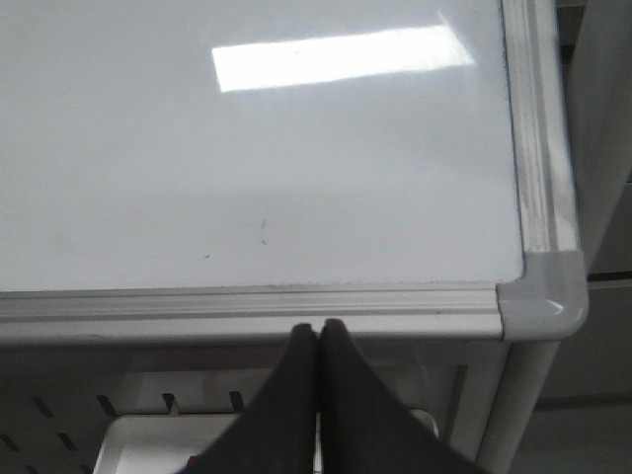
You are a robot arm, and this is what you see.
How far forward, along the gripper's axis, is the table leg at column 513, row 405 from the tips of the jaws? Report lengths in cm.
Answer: 12.2
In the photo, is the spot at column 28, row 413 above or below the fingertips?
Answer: below
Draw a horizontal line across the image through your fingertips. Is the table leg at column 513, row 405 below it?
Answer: yes
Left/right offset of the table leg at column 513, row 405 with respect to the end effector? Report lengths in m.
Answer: right: 0.111
